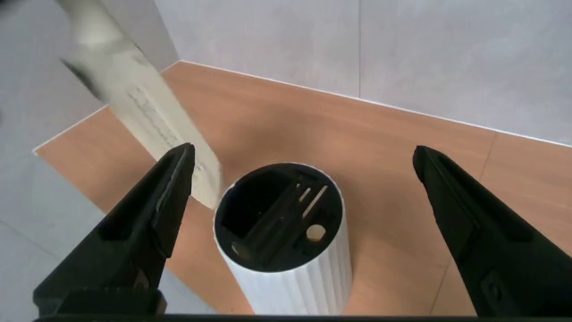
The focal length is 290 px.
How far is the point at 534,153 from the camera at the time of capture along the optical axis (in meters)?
0.547

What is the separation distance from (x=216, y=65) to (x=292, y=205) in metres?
0.859

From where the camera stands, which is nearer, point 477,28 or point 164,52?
point 477,28

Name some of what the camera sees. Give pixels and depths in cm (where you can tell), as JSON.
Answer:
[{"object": "blade", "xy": [147, 106]}, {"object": "holder", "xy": [295, 282], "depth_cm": 28.5}]

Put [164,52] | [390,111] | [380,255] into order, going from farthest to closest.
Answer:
[164,52]
[390,111]
[380,255]

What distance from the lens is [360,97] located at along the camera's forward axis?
74.3 centimetres

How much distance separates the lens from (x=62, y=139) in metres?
0.925

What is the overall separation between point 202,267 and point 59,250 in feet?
2.766

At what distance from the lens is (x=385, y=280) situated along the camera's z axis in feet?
1.416

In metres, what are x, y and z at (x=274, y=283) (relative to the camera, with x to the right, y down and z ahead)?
(-0.009, 0.120, 0.284)

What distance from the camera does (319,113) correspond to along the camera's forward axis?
2.551 feet

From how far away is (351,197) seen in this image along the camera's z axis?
55.5cm

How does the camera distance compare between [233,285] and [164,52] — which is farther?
[164,52]

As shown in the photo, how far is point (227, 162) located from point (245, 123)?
0.515 feet

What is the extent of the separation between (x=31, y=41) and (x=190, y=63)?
472mm

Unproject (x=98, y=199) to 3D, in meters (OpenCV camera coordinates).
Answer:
(-0.440, 0.093, 0.689)

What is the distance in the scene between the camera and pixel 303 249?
0.288 m

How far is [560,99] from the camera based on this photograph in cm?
48.6
